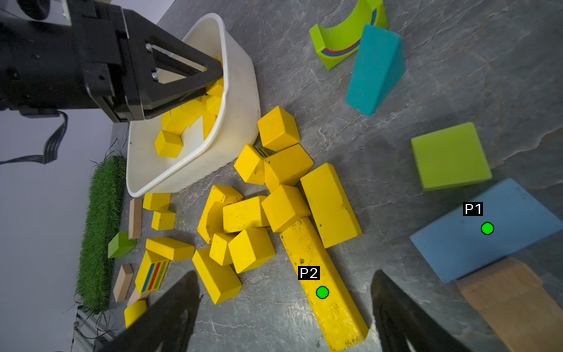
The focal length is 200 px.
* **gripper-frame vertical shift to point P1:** 1.2 cm up
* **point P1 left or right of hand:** right
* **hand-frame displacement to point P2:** 3.1 cm right, 6.2 cm down and 3.7 cm forward
